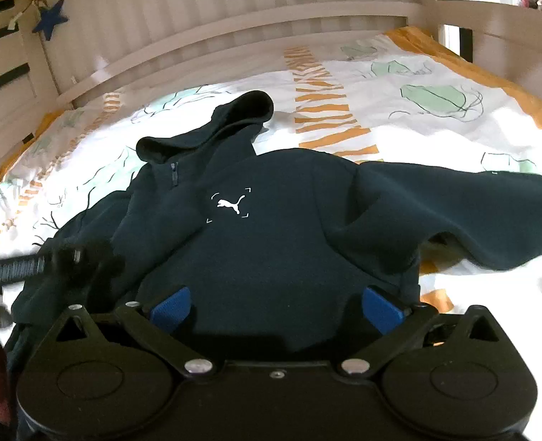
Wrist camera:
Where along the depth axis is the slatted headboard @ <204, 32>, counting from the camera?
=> 85 centimeters.
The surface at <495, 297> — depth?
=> 13 centimeters.
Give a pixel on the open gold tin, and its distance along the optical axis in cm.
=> Not in frame.
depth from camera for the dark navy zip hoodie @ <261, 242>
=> 21 centimeters.
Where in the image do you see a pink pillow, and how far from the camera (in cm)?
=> Can't see any pink pillow.
